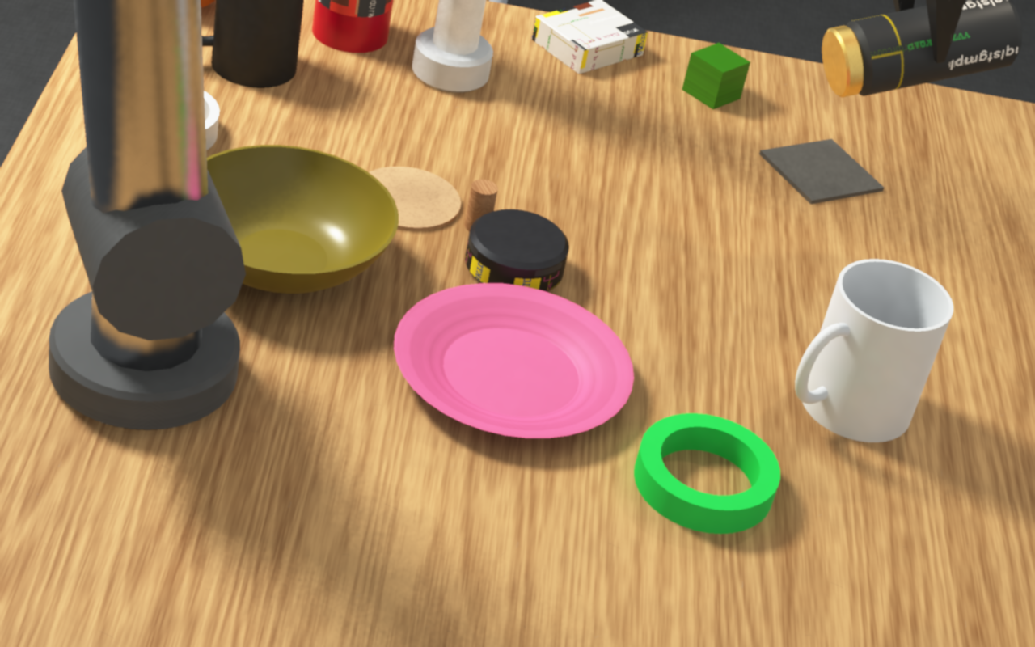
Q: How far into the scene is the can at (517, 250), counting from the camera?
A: Around 1.55 m.
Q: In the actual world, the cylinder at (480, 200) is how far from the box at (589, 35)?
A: It comes to 0.35 m.
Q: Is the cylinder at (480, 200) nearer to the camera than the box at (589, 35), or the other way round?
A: Looks like the cylinder.
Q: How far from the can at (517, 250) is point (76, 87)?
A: About 0.45 m.
